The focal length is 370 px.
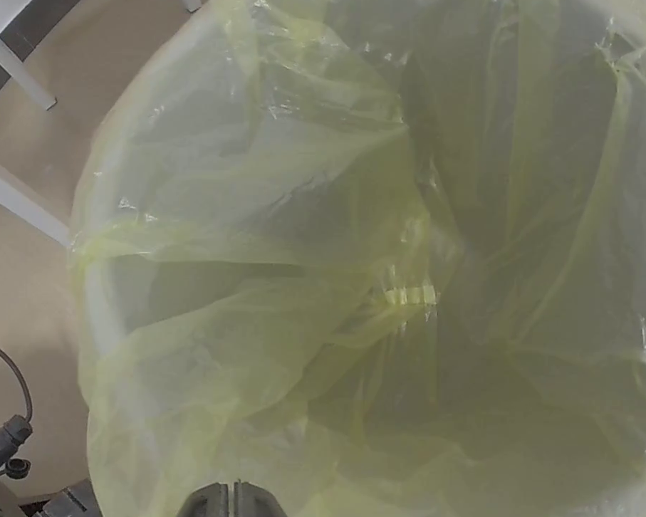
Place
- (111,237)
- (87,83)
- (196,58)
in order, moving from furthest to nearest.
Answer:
1. (87,83)
2. (196,58)
3. (111,237)

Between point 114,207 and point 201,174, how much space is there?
39 mm

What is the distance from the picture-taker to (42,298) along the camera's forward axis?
0.379 metres

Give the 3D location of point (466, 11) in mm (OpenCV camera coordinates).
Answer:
(71, -113, 157)

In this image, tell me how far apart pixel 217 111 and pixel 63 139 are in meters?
0.542

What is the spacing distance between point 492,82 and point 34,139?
69.0 cm

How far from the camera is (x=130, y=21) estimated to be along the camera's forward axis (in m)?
0.624

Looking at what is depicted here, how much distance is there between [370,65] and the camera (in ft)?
0.575

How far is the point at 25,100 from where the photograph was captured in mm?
578

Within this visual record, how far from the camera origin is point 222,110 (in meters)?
0.140

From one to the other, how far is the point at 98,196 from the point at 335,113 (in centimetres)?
11.7

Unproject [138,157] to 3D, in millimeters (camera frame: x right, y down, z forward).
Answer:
(-63, -37, 117)

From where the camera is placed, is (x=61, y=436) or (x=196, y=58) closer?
(x=196, y=58)

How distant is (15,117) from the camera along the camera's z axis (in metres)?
0.560

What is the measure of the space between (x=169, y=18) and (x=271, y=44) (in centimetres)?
63.7

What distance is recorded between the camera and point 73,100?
54.1 cm

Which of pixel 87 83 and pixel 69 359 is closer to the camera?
pixel 69 359

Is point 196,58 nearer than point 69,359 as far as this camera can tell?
Yes

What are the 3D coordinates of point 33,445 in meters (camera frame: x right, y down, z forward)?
(-0.321, 0.214, 0.301)

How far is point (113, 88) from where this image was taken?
1.748 feet

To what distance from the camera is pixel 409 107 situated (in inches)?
7.79

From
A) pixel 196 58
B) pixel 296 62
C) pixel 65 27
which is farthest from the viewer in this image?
pixel 65 27

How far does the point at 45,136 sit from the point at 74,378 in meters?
0.450
